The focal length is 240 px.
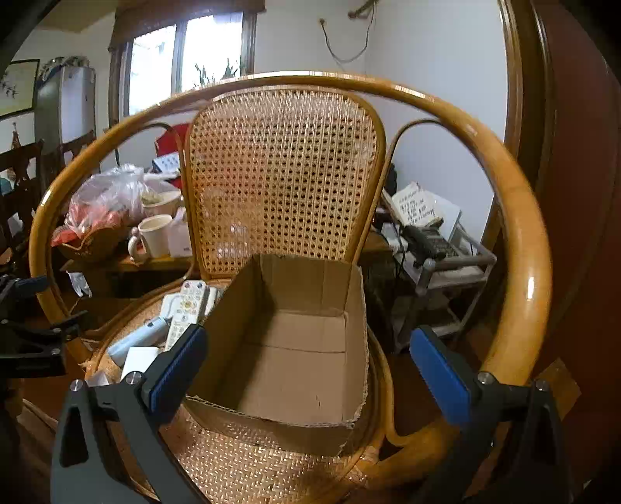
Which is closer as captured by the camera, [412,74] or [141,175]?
[141,175]

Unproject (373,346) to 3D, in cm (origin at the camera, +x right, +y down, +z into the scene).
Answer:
(9.5, 13.1, 32.7)

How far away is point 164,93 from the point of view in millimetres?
1565

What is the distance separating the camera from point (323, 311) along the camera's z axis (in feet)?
1.233

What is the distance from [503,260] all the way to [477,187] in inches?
12.39

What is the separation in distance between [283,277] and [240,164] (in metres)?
0.224

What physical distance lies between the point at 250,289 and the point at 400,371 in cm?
69.1

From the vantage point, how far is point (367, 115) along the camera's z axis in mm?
344

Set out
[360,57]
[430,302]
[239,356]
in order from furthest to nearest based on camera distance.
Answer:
1. [360,57]
2. [430,302]
3. [239,356]

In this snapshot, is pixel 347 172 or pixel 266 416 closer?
pixel 266 416

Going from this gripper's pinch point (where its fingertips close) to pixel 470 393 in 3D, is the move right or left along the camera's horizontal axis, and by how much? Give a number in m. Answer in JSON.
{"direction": "right", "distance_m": 0.052}

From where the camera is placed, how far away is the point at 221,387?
0.257 metres

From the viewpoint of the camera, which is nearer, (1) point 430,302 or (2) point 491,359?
(2) point 491,359

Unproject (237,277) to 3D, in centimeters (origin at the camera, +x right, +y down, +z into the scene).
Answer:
(-9.2, 2.5, 30.1)

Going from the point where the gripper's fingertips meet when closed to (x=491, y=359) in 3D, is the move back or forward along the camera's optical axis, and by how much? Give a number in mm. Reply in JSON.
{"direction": "back", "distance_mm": 32}

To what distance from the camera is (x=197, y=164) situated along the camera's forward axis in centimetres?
40.6

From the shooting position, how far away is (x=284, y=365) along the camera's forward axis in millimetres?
296

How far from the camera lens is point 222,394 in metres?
0.250

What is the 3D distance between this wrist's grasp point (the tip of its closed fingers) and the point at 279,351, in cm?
21.5

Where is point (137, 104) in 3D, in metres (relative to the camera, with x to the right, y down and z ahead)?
(-1.730, -1.543, 1.559)

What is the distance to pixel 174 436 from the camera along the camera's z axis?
0.594 ft

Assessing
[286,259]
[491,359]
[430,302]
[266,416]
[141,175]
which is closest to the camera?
[491,359]

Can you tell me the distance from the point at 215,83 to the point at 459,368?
543 mm

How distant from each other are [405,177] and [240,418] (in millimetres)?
1384

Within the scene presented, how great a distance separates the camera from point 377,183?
37.3 cm

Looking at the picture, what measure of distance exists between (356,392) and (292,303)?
20.1 centimetres

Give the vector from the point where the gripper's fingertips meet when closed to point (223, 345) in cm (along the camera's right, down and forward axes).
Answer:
(-10.7, 7.2, 14.2)
